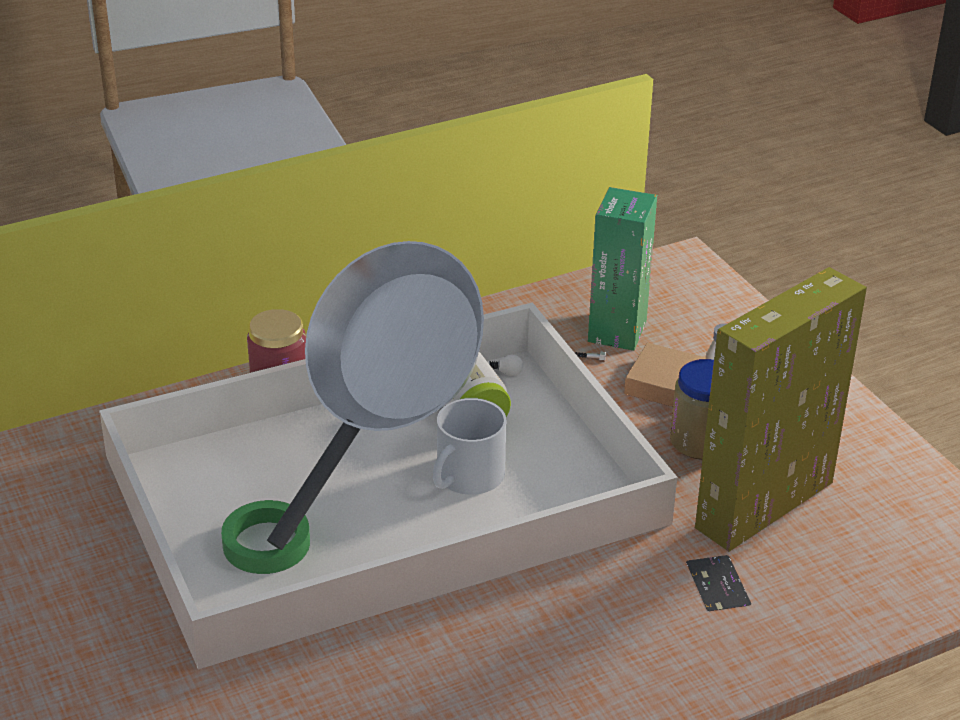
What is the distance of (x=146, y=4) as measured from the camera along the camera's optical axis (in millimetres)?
3494

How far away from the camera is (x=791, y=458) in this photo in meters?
2.08

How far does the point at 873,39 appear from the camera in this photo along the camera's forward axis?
16.151 ft

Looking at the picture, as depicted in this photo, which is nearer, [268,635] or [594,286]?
[268,635]

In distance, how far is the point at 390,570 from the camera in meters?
1.96

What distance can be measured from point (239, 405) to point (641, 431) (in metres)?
0.52

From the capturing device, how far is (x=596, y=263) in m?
2.34

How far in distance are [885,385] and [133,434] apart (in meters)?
1.92

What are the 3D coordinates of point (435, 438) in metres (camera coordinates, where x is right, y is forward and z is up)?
(-0.058, 2.241, -0.101)

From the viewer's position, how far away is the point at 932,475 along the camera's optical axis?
7.211ft

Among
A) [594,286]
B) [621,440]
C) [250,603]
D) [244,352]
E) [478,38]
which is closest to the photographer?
[250,603]

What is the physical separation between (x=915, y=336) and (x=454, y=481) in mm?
1897

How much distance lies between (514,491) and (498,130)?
0.65 metres

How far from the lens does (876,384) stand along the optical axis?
11.881ft

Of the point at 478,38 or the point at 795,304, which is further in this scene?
the point at 478,38

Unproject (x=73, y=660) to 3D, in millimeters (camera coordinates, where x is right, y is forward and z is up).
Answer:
(-452, 1925, -334)

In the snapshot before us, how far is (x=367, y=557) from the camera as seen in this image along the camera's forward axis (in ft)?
6.76
